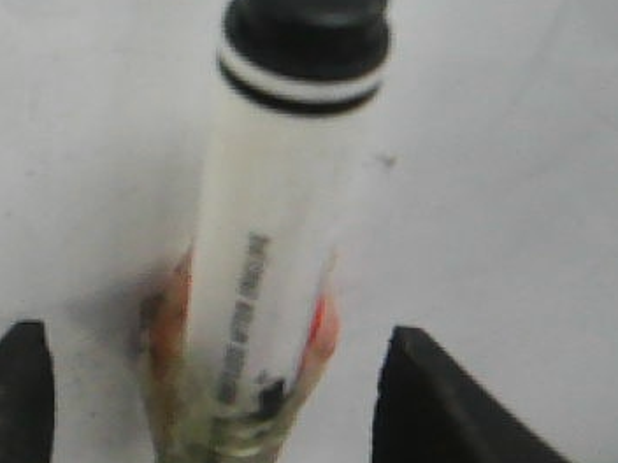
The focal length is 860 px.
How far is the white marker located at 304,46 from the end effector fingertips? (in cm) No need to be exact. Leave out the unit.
6
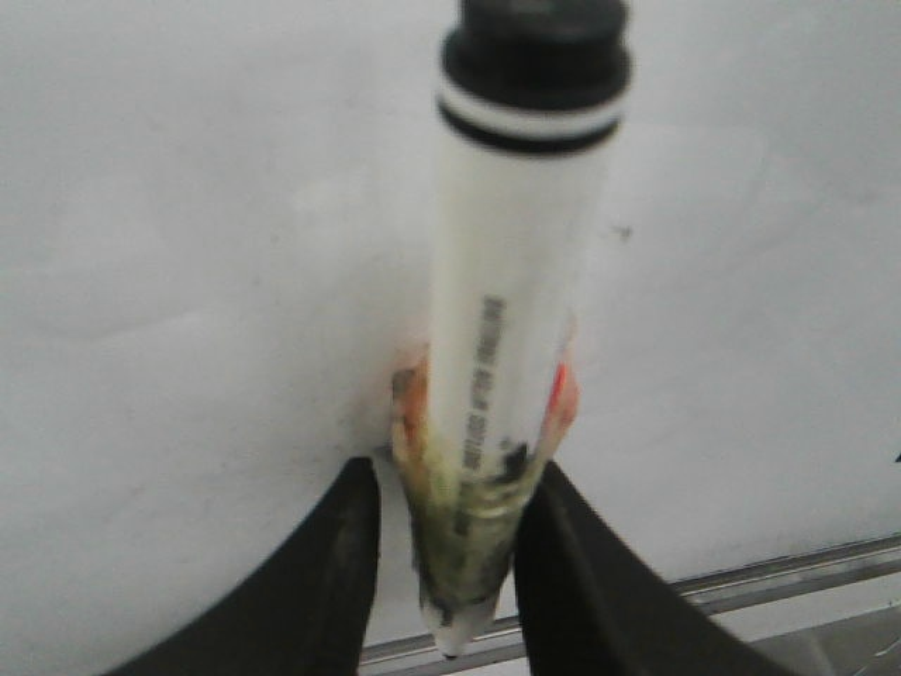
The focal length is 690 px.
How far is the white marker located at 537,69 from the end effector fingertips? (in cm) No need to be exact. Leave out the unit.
8
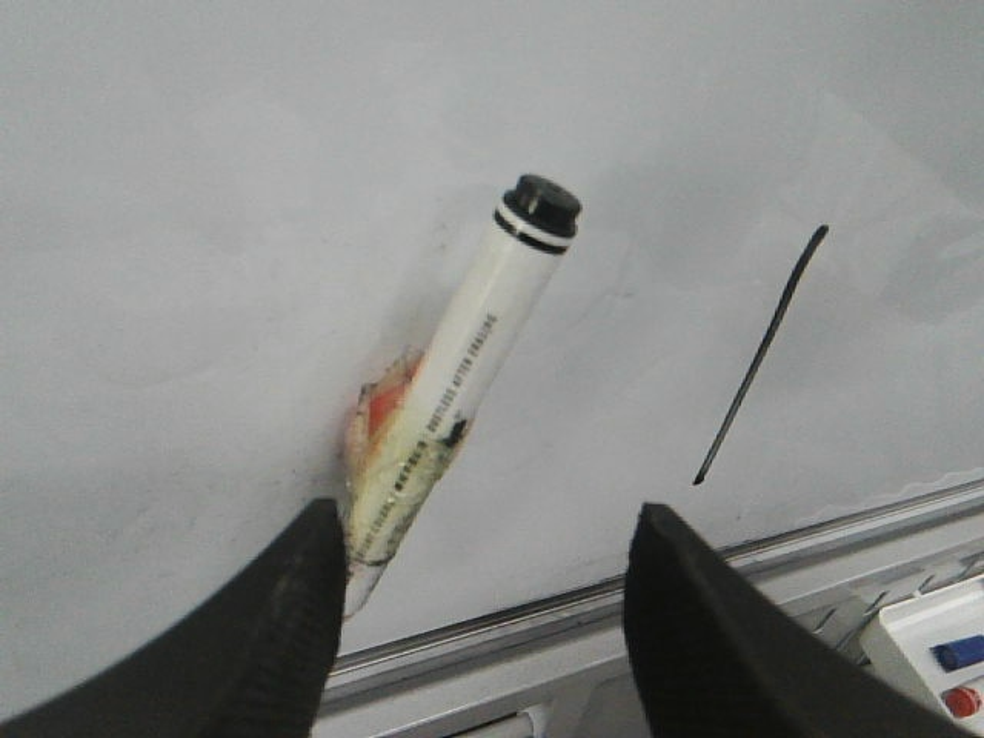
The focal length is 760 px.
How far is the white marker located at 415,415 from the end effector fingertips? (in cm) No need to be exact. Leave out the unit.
5
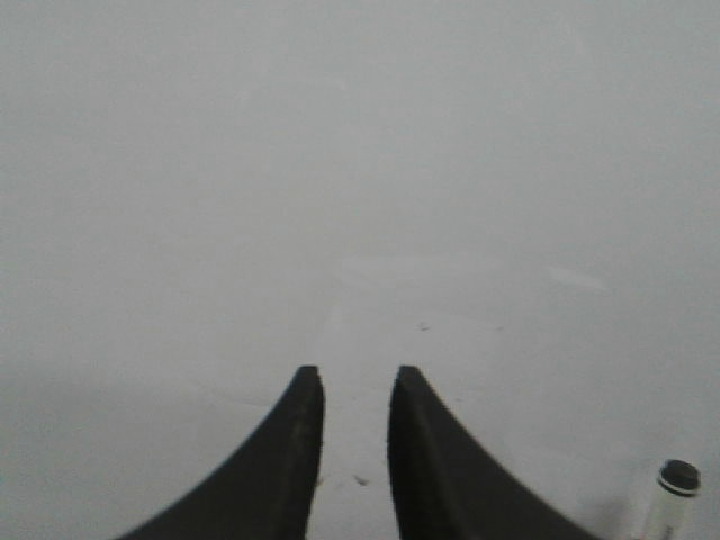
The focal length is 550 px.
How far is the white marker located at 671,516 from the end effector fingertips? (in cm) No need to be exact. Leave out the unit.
20
